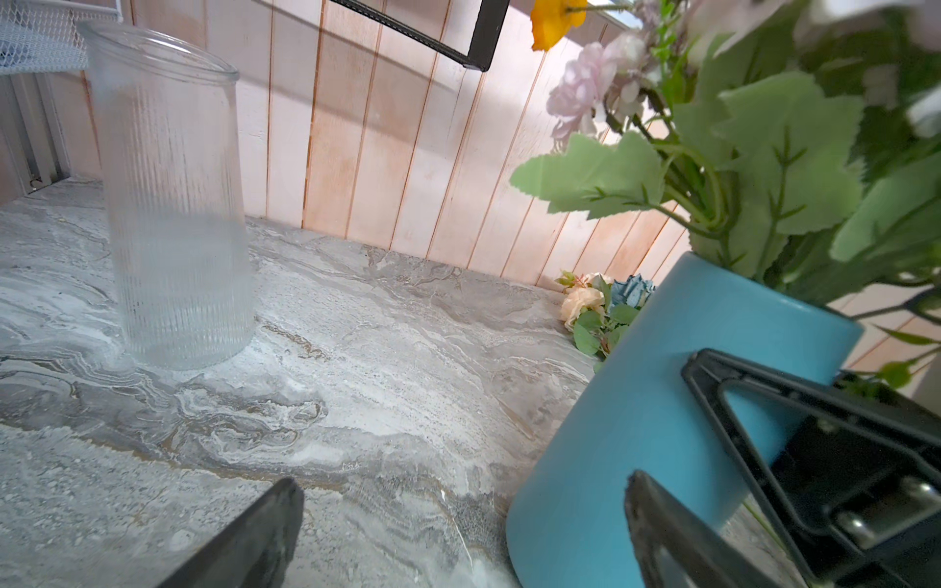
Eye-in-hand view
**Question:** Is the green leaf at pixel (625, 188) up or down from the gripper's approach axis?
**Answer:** up

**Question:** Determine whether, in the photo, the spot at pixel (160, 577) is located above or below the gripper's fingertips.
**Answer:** below

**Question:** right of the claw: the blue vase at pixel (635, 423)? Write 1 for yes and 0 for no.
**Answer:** 1

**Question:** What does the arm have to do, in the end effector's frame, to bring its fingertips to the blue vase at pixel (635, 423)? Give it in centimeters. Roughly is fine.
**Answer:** right by 9 centimeters, then down by 3 centimeters, then forward by 5 centimeters

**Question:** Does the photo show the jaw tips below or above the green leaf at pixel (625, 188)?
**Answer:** below

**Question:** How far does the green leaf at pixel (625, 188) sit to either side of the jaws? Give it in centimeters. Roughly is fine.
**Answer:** right by 8 centimeters

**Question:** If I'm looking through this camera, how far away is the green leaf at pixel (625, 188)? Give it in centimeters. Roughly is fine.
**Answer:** approx. 15 centimeters

